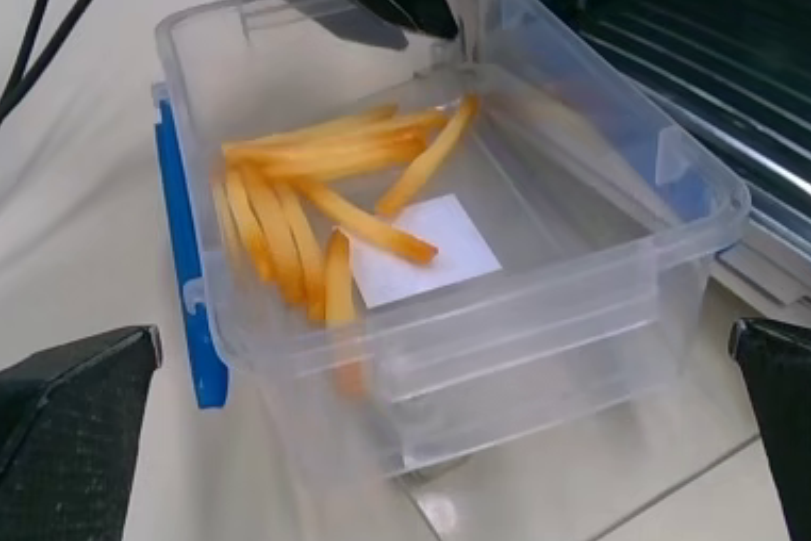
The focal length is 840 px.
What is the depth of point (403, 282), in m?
0.296
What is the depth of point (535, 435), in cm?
27.4
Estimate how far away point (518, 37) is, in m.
0.328
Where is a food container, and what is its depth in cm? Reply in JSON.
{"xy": [603, 211], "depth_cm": 29.5}
